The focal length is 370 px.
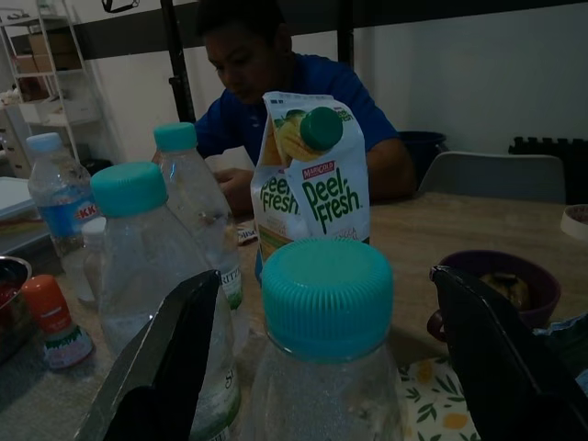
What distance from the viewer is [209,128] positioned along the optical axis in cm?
94.5

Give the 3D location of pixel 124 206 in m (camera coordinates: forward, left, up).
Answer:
(0.161, 0.074, 0.004)

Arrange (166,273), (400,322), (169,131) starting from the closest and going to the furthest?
(166,273) → (169,131) → (400,322)

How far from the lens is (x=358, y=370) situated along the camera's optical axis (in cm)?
9.8

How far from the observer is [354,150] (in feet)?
0.930

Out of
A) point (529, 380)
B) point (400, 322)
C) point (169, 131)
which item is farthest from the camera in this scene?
point (400, 322)

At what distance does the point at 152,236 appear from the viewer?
0.558ft

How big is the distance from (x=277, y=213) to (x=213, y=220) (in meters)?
0.058

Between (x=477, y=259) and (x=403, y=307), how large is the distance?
9.0 cm

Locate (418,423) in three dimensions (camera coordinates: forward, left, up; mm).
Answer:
(276, -93, -155)

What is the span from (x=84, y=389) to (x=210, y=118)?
72.6cm

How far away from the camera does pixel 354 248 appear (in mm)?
108

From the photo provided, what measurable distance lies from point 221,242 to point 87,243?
13.7 cm

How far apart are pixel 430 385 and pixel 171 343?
29.2cm

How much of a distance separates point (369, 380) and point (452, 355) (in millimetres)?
23

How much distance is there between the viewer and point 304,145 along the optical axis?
10.33 inches

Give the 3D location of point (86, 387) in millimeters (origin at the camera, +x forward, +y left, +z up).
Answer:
(343, 193, -159)

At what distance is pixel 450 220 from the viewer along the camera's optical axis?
1.896 ft

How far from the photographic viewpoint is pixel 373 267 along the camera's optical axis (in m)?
0.100

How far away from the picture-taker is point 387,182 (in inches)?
25.31

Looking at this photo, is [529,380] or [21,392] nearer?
[529,380]

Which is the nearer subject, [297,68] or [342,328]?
[342,328]
